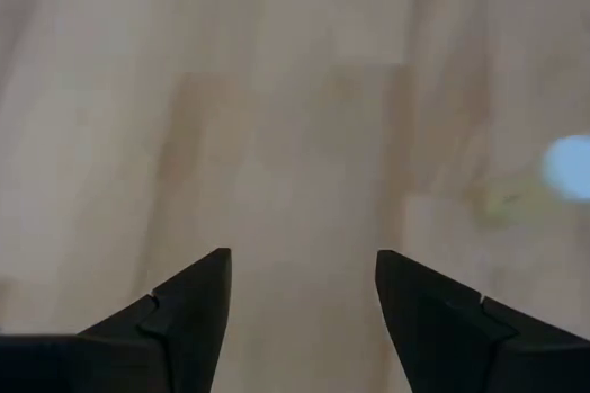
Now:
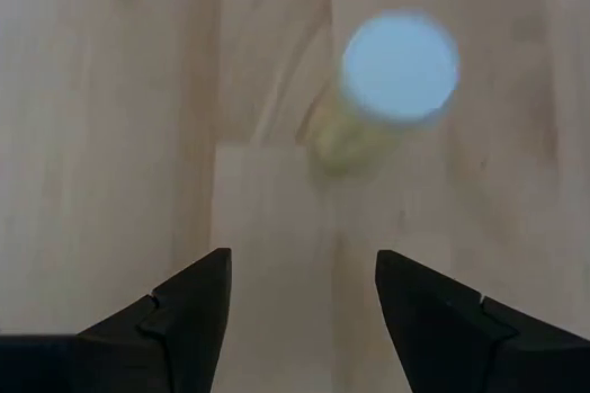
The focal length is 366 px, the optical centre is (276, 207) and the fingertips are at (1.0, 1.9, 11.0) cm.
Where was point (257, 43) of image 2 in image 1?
[437, 128]
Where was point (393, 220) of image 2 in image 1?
[536, 264]
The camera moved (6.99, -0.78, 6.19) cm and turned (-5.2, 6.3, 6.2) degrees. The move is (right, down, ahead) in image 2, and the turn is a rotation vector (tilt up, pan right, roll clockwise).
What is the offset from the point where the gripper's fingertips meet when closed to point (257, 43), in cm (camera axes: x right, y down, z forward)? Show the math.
In image 1: (437, 128)
Lens distortion: small
With the camera's turn undone = (437, 128) rotated by (5.2, -6.3, -6.2) degrees = (384, 82)
Shift in x = 384 − 257 = 127 px
Pixels from centre = 384 − 276 = 108 px
Depth = (focal length × move right − pixels from centre × move ahead) ÷ shift = (366 × 6.99 − 108 × 6.19) ÷ 127 = (2558.34 − 668.52) ÷ 127 = 1889.82 ÷ 127 = 14.9 cm
Right of the camera = (x − centre x) × depth ÷ focal length = (257 − 276) × 14.9 ÷ 366 = -0.8 cm
Down from the camera = (y − centre y) × depth ÷ focal length = (43 − 207) × 14.9 ÷ 366 = -6.7 cm
From the fingertips = (right, down, depth) − fingertips = (-0.8, -6.7, 14.9) − (1.0, 1.9, 11.0) = (-1.8, -8.6, 3.9) cm
If I closed now, would that point be between the fingertips? no
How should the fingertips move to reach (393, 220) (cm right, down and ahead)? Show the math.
In image 1: (536, 264)
Lens distortion: small
With the camera's turn undone = (536, 264) rotated by (5.2, -6.3, -6.2) degrees = (481, 204)
Shift in x = 481 − 393 = 88 px
Pixels from centre = 481 − 276 = 205 px
Depth = (focal length × move right − pixels from centre × move ahead) ÷ shift = (366 × 6.99 − 205 × 6.19) ÷ 88 = (2558.34 − 1268.95) ÷ 88 = 1289.39 ÷ 88 = 14.7 cm
Right of the camera = (x − centre x) × depth ÷ focal length = (393 − 276) × 14.7 ÷ 366 = 4.7 cm
Down from the camera = (y − centre y) × depth ÷ focal length = (220 − 207) × 14.7 ÷ 366 = 0.5 cm
From the fingertips = (right, down, depth) − fingertips = (4.7, 0.5, 14.7) − (1.0, 1.9, 11.0) = (3.7, -1.4, 3.7) cm
If I closed now, would that point be between the fingertips? no
